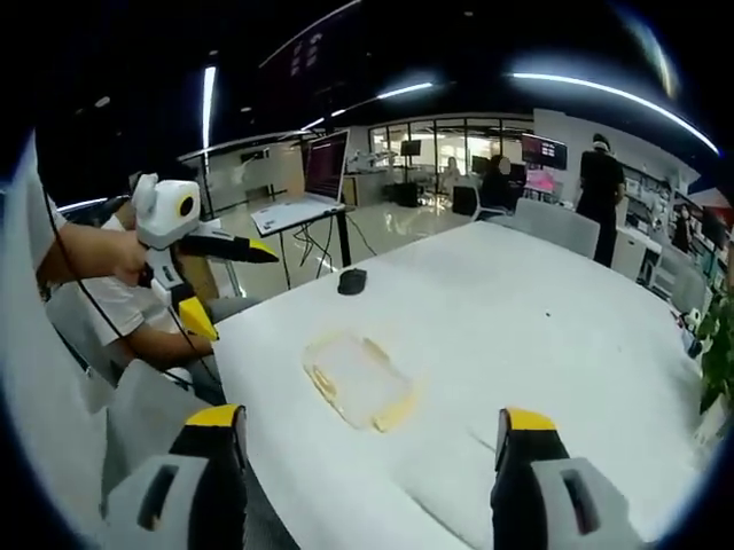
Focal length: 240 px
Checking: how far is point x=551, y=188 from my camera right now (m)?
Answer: 2.051 m
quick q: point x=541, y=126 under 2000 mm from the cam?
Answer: no
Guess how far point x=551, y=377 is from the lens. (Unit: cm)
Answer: 29.4 cm
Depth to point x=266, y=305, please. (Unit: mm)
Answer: 535 mm
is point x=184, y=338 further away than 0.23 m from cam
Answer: yes
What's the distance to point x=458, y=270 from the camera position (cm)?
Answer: 62.0 cm
